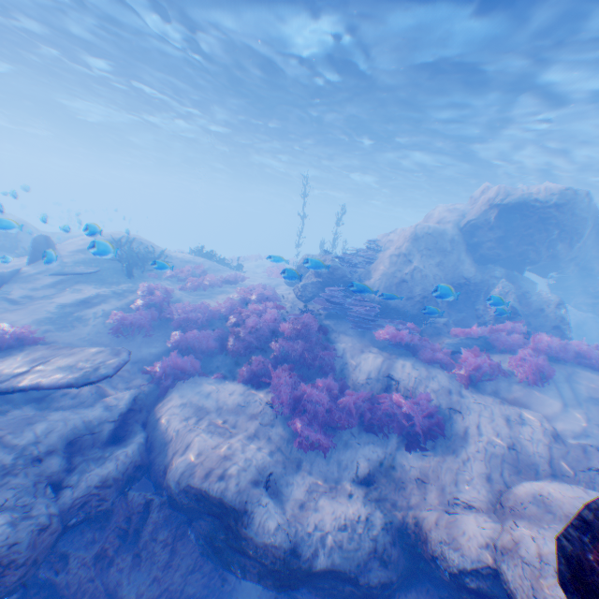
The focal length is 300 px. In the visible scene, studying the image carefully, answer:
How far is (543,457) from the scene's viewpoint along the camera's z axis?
22.2 feet

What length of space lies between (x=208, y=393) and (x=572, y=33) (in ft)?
54.9

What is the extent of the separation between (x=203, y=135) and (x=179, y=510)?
2951cm

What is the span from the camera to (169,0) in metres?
11.8

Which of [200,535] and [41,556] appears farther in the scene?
[200,535]

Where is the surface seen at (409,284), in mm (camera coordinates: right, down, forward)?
(4682, -618, 12750)

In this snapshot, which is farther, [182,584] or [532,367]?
[532,367]

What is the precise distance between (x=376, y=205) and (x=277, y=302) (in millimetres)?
40015

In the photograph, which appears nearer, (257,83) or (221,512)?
(221,512)

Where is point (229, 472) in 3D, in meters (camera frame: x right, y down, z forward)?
(-1.41, 3.49, 6.06)

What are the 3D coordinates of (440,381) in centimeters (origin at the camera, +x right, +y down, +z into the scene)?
(406, 236, 864)

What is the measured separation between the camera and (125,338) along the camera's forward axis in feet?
33.2

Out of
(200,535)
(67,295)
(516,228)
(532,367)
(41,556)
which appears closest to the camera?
(41,556)

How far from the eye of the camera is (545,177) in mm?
23297

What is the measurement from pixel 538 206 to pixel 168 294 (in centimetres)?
1595

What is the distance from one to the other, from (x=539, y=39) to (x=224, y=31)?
12.2 metres

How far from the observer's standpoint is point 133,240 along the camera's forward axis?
50.2 ft

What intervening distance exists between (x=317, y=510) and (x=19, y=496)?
5.33 metres

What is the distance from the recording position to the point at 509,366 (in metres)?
8.70

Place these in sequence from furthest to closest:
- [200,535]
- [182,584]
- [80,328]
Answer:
[80,328], [182,584], [200,535]

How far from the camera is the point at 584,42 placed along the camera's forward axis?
34.0 feet

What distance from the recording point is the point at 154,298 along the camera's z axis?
11352 mm

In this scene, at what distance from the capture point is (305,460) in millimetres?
7434
